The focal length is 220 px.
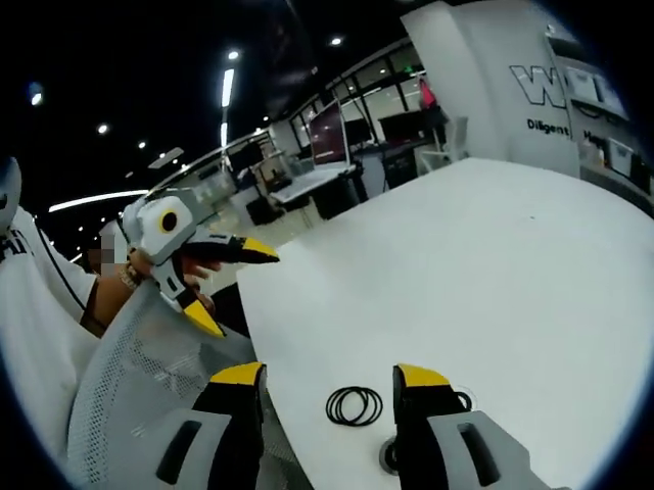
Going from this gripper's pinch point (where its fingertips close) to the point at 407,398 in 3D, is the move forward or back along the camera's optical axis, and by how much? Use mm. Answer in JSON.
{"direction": "back", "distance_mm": 54}

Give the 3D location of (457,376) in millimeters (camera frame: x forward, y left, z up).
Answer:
(169, -130, -120)

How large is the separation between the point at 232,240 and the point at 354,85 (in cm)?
459.9

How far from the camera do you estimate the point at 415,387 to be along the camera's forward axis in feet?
0.253

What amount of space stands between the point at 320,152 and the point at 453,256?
2.275 ft

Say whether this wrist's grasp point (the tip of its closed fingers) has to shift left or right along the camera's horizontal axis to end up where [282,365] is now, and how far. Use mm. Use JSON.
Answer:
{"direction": "left", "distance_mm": 66}

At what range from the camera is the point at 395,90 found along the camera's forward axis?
8.906ft

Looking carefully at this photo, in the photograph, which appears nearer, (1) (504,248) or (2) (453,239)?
(1) (504,248)

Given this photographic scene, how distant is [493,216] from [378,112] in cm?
398.9

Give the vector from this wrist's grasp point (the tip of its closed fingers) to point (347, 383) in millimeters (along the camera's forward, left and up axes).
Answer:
(84, -16, -75)

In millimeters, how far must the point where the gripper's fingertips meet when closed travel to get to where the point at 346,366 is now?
123

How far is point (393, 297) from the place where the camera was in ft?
0.980

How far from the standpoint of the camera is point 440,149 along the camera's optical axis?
1.903 metres

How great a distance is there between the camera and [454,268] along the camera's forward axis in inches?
11.77

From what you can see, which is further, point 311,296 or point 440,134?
point 440,134

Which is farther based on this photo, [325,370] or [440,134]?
[440,134]

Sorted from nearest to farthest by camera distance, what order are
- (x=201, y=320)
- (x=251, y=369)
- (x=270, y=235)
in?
(x=251, y=369) < (x=201, y=320) < (x=270, y=235)

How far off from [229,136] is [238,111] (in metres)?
0.933

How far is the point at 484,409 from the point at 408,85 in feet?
12.977

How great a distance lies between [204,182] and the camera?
4.532 metres

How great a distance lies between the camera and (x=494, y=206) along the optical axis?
40.8 centimetres

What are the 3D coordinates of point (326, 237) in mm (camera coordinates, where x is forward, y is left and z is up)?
(543, 8, 55)

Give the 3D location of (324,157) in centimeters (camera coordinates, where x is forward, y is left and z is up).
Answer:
(78.4, 2.1, 40.0)

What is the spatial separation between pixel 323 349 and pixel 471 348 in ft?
0.597

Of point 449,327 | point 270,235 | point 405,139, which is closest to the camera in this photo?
point 449,327

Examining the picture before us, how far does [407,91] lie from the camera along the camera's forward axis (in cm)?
257.5

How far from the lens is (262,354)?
282 mm
